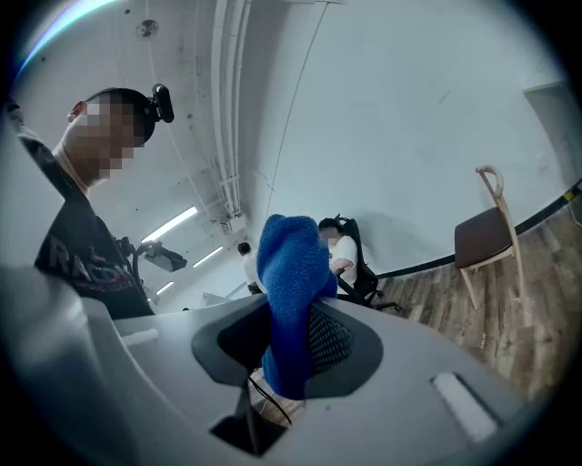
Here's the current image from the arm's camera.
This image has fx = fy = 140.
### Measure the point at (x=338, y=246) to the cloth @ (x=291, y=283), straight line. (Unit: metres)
1.15m

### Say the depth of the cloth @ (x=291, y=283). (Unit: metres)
0.09m

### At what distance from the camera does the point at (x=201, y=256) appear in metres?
4.64m

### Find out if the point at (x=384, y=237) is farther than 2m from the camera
no

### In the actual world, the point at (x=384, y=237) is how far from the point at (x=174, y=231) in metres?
4.43m

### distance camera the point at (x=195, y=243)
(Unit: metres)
4.01m

